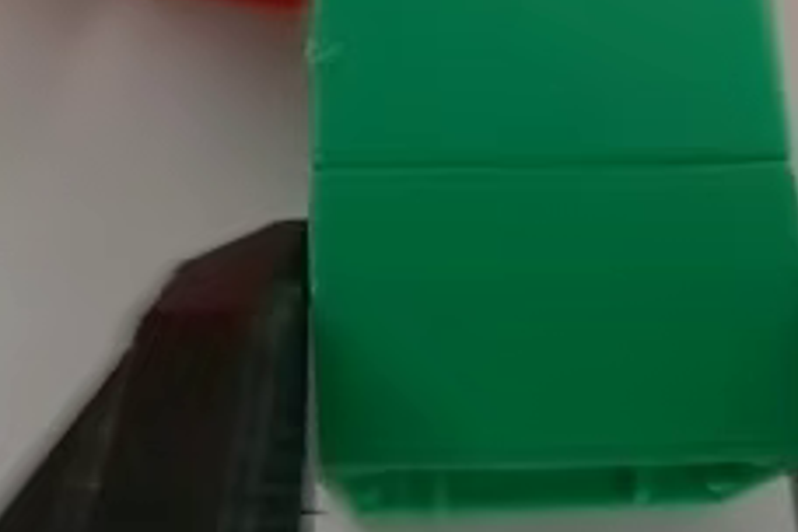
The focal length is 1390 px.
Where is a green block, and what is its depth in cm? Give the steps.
Position in the image: (561, 337)
Endpoints: (560, 170), (574, 506)
Size in pixels = √((574 - 560)² + (506 - 170)²) = 336 px
True size ≈ 2.2 cm
Distance = focal length × true size / size in pixels = 1390 × 2.2 / 336 = 9.1 cm
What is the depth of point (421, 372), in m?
0.086
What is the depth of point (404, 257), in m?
0.088
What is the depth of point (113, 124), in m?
0.131
